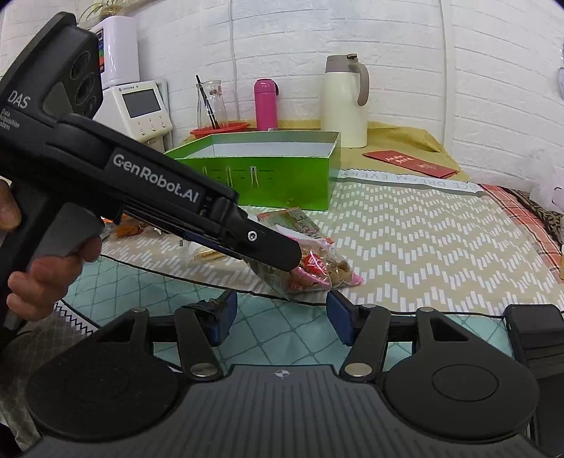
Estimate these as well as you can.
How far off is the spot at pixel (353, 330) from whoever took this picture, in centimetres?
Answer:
~9.1cm.
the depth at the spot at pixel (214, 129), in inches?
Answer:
~28.3in.
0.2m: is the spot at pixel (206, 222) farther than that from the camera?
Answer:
No.
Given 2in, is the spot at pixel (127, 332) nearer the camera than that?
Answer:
No.
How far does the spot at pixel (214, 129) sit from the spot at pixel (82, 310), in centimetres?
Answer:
~65.2cm.
